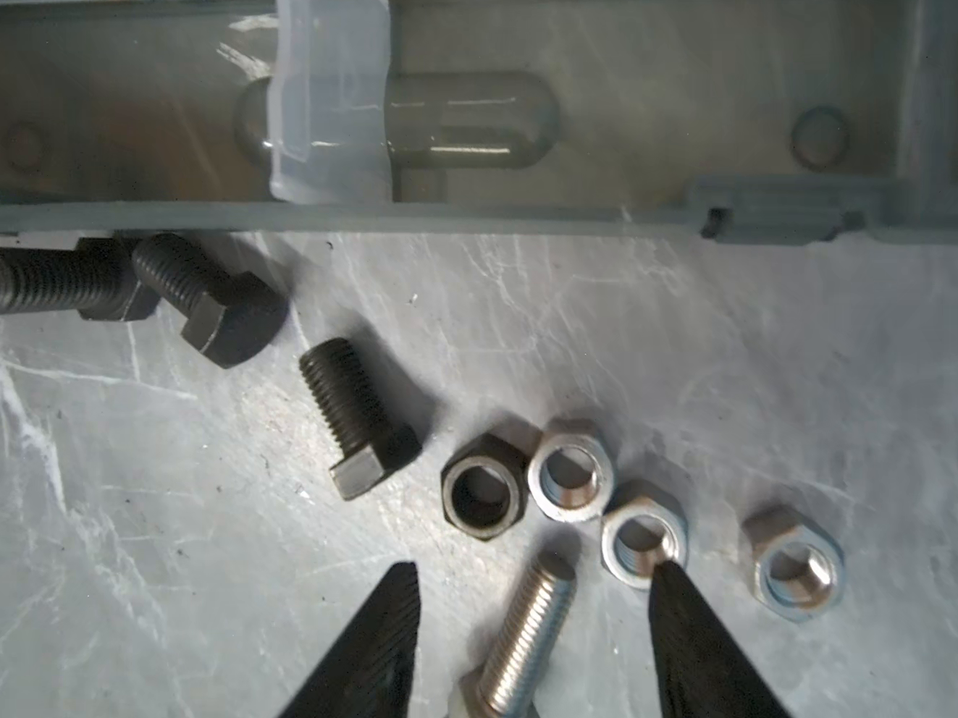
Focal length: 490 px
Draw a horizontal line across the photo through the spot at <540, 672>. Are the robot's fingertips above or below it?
Above.
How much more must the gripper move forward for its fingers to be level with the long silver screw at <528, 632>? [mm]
22 mm.
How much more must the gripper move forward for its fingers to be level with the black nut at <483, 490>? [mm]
48 mm.
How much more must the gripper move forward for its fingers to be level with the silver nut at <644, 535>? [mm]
38 mm.
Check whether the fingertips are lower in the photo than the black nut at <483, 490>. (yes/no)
Yes.
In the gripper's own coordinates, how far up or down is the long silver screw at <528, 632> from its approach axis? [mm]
Down 50 mm.
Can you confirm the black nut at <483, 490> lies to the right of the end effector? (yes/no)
No.
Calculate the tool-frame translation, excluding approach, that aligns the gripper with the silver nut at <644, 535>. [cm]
Right 3.4 cm; down 3.2 cm.
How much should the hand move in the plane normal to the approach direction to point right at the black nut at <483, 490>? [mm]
Left 14 mm; down 25 mm.
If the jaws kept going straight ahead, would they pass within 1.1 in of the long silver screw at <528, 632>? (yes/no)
No.
